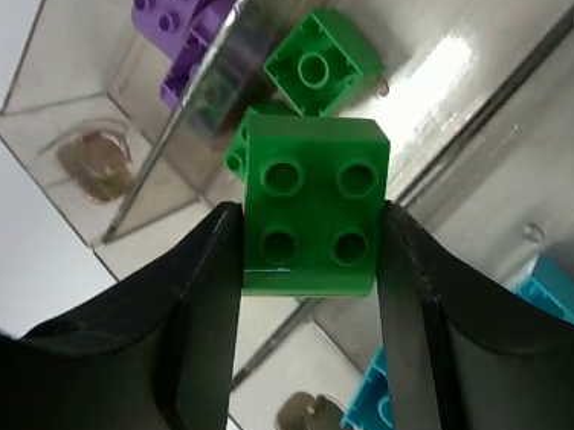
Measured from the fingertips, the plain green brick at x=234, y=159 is 0.111m away.
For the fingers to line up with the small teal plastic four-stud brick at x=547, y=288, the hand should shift 0.078m right.
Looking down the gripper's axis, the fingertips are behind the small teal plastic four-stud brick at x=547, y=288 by 0.008m.
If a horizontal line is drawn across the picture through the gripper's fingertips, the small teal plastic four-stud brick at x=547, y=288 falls below it.
